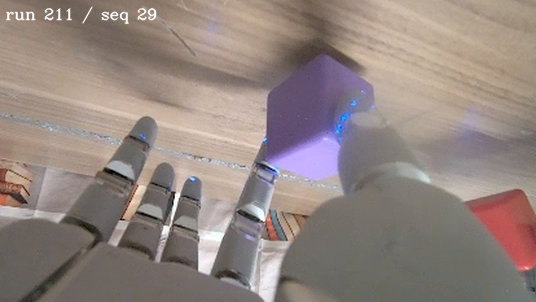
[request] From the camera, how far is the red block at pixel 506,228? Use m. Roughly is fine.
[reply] 0.21
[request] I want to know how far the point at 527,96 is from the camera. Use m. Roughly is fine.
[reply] 0.19
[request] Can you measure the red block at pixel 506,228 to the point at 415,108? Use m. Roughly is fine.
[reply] 0.09
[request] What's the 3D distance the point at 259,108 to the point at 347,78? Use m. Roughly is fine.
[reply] 0.08
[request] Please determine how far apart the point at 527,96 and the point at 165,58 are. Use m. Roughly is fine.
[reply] 0.20
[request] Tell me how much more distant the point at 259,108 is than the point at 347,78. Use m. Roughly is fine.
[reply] 0.07
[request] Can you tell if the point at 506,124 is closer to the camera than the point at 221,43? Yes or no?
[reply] no
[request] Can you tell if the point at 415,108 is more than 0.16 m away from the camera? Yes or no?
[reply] yes
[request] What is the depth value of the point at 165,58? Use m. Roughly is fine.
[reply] 0.17
